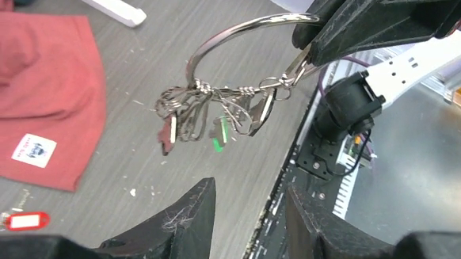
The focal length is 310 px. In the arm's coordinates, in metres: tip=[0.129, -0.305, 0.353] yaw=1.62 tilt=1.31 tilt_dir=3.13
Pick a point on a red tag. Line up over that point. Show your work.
Red tag: at (27, 220)
Going straight down, the gripper lands at: (190, 254)
Offset right in the image ≈ -0.218 m
Offset up in the image ≈ 0.033 m
Image right, in the arm's axes = (cos(yaw), sin(yaw)) = (cos(1.62), sin(1.62)) = (-0.049, 0.999)
Image up, in the arm's axes = (-sin(yaw), cos(yaw)) = (-0.999, -0.049)
Move = offset right × image right + offset up × image up = -0.218 × (-0.049, 0.999) + 0.033 × (-0.999, -0.049) = (-0.022, -0.219) m
Target = tip + move = (0.129, -0.305) + (-0.022, -0.219) = (0.107, -0.524) m
Length of the move = √((-0.022)² + (-0.219)²) = 0.220 m
Lined up before moving (within 0.02 m)? 0.220 ≥ 0.02, so no
